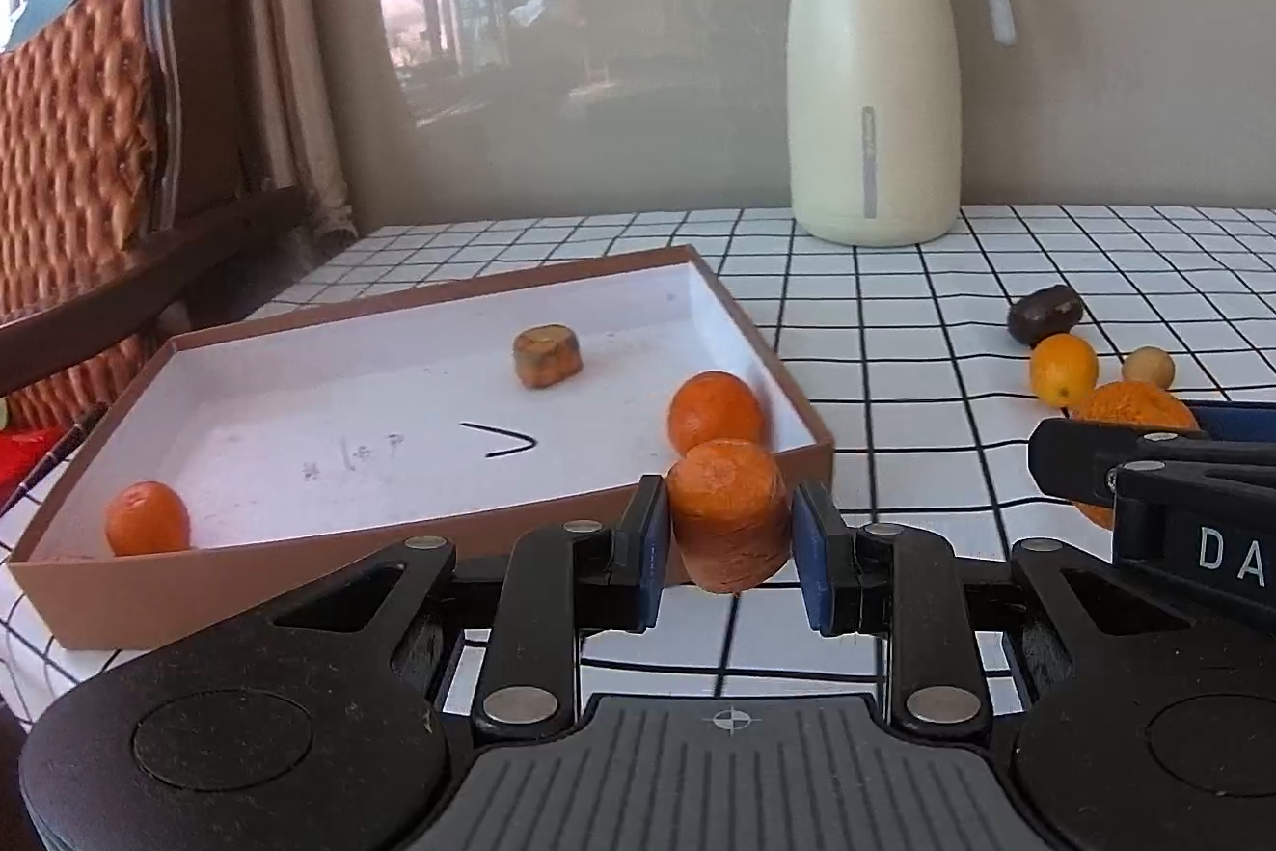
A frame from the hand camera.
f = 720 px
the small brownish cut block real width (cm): 3.4
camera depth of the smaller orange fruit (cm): 21.0
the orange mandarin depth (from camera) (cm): 27.4
